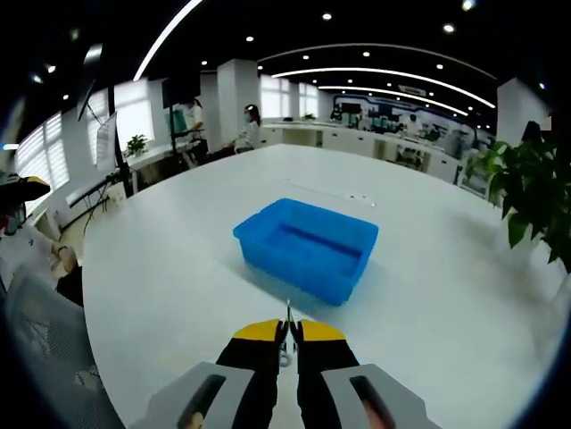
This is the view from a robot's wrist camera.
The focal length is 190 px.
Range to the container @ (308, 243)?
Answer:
about 29.4 centimeters
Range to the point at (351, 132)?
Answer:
about 221.7 centimeters
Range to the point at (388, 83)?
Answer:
about 366.6 centimeters
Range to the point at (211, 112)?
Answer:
about 378.6 centimeters
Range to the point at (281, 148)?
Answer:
about 98.9 centimeters
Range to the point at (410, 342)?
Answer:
about 14.8 centimeters
